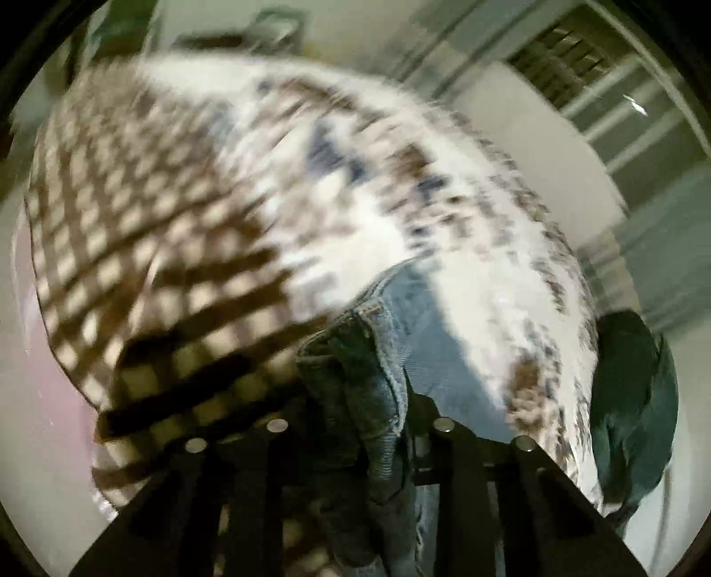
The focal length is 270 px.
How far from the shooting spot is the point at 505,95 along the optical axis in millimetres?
1364

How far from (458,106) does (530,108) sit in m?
0.576

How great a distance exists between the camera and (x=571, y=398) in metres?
0.437

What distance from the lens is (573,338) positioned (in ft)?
1.869

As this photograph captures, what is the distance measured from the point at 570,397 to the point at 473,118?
202.8cm

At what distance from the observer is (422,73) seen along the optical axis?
1.520 metres

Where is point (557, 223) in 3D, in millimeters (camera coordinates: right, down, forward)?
(1418, -560, 1522)

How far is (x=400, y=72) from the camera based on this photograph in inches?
63.68

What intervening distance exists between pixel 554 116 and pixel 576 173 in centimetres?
43.6

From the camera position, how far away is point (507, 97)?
1362 mm

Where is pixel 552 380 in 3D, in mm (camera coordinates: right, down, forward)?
(350, 143, 391)

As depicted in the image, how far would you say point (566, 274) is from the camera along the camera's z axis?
0.779 metres

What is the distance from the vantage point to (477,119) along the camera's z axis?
5.234ft

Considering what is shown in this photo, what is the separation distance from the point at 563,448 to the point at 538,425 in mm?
154

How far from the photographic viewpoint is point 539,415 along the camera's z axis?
32.0 cm

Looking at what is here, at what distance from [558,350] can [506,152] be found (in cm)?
175.6

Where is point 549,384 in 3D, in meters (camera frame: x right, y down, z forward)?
(0.332, 0.144, 0.378)
